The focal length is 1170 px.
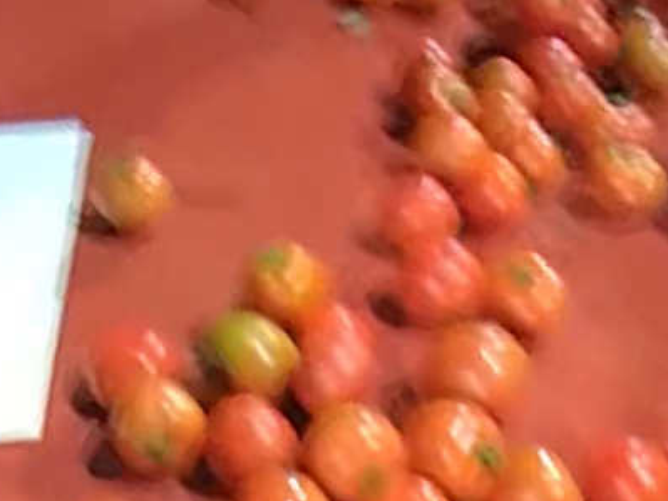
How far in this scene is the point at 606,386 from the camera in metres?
0.886

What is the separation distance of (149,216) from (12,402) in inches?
11.35

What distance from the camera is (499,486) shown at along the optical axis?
74.7 centimetres

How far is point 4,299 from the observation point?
1.157 meters

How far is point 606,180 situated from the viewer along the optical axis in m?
1.016

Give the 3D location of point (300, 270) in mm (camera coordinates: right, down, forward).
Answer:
(-24, 15, 850)

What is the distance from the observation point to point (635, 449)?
0.768m

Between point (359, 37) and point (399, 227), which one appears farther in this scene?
point (359, 37)

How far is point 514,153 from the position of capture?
1.052 metres

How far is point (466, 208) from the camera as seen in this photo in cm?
102.1

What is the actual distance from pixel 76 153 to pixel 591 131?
481 millimetres

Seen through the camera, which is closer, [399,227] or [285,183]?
[399,227]

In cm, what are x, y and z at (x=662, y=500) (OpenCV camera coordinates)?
(20.7, 15.7, 72.9)

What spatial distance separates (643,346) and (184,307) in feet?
1.314

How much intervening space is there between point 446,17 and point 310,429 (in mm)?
667

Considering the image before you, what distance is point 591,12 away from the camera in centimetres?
121.8

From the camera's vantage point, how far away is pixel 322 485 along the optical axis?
29.70 inches

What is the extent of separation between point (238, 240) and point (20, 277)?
0.257 m

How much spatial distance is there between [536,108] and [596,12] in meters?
0.166

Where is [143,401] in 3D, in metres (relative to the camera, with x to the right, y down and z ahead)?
(-0.130, 0.103, 0.788)
